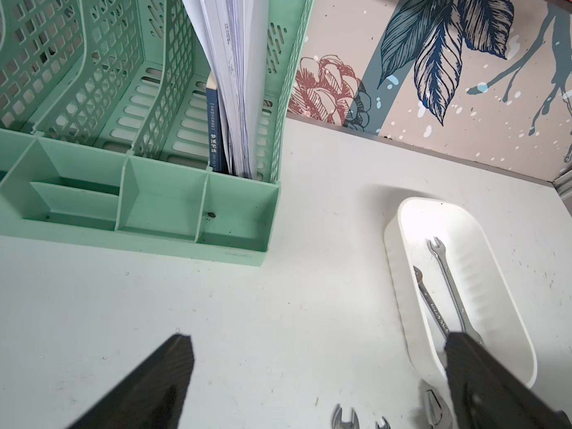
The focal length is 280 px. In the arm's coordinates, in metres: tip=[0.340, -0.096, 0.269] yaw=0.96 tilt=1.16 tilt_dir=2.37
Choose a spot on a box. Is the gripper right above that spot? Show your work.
Box: at (393, 262)
Going straight down, the gripper lands at: (235, 392)
Offset right in the image ≈ 0.202 m
Offset up in the image ≈ 0.152 m
Image right, in the arm's axes = (cos(yaw), sin(yaw)) = (cos(0.96), sin(0.96)) = (0.574, 0.819)
Image up, in the arm's axes = (-sin(yaw), cos(yaw)) = (-0.819, 0.574)
Move = offset right × image right + offset up × image up = 0.202 × (0.574, 0.819) + 0.152 × (-0.819, 0.574) = (-0.009, 0.253) m
Target = tip + move = (0.340, -0.096) + (-0.009, 0.253) = (0.331, 0.157) m
Distance to move = √((-0.009)² + 0.253²) = 0.253 m
Lined up (within 0.02 m)? 0.253 ≥ 0.02, so no
